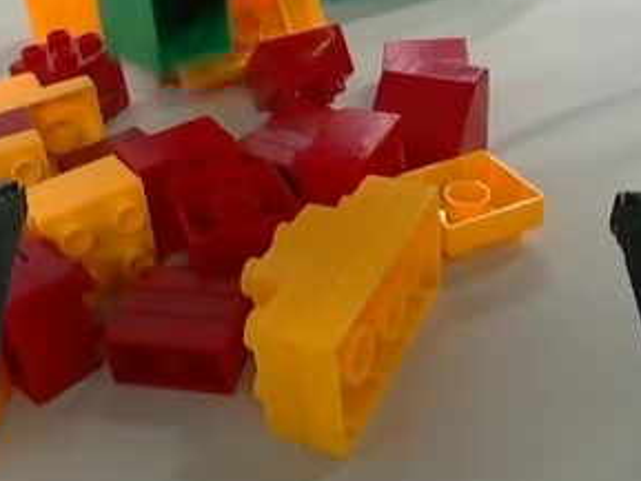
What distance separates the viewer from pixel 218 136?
0.252 metres

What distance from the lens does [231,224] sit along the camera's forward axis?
0.793 ft

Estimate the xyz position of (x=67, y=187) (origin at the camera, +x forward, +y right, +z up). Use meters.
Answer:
(0.243, -0.072, 0.015)

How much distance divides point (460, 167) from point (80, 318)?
12.2 centimetres

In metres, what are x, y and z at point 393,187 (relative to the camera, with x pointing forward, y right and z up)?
(0.236, 0.019, 0.015)

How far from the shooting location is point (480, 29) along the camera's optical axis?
40.8 centimetres

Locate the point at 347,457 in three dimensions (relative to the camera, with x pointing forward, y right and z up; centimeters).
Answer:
(21.3, 0.6, -5.1)

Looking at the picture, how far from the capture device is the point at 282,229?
0.228 m

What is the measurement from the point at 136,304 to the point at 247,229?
0.121 ft

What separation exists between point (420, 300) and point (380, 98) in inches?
3.46

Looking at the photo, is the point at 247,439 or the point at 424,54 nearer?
the point at 247,439

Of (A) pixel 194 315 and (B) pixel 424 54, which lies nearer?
(A) pixel 194 315

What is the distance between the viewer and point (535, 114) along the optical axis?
33.5 centimetres

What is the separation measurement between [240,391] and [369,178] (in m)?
0.067

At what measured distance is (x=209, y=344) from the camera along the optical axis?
223 millimetres

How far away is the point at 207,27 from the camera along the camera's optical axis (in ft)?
0.882

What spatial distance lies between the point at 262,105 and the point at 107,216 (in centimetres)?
9.5

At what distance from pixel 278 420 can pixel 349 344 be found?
0.104 feet

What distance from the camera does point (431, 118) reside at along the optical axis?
0.285 m

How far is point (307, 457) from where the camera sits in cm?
21.4

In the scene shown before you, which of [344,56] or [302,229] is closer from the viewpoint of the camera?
[302,229]
